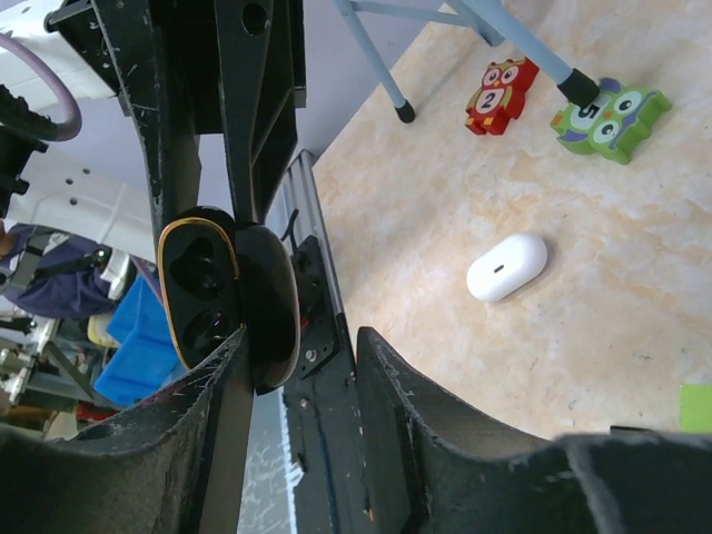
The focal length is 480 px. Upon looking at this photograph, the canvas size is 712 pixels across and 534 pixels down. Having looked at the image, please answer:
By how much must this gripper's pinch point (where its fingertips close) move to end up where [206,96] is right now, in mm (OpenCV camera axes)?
(-44, -90, 40)

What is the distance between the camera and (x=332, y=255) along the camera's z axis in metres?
0.623

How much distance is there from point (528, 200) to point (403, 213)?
156mm

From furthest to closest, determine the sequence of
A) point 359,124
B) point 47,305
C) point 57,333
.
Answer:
1. point 57,333
2. point 47,305
3. point 359,124

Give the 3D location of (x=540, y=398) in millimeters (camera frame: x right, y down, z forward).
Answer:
(126, 91, 339)

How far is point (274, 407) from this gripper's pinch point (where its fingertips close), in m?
0.467

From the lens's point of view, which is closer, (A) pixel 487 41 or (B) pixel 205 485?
(B) pixel 205 485

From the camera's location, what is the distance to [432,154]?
0.536 m

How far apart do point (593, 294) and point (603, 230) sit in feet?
0.154

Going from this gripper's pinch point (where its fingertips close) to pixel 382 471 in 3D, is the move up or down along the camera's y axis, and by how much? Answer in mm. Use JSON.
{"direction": "down", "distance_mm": 17}

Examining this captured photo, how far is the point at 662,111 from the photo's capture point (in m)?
0.347

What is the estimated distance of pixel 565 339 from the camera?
34.1 centimetres

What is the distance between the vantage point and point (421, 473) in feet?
0.197

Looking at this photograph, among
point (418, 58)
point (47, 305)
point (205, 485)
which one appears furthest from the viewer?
point (47, 305)

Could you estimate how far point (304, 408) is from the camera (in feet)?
1.748

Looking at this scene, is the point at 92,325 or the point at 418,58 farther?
the point at 92,325

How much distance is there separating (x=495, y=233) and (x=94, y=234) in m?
0.372

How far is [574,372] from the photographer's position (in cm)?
32.8

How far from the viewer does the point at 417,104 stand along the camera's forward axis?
593mm

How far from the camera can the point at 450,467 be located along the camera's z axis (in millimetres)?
49

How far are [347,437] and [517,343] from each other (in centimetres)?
19.6

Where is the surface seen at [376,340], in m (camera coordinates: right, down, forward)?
(0.005, 0.020, 0.128)

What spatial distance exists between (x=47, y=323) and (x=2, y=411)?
5.480 ft

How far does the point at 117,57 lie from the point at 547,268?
322 millimetres

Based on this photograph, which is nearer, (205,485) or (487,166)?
(205,485)

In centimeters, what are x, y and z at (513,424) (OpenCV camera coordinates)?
(11.0, 11.1, 34.8)

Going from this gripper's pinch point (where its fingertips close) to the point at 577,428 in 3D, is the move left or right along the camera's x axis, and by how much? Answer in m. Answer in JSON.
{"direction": "right", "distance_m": 0.155}
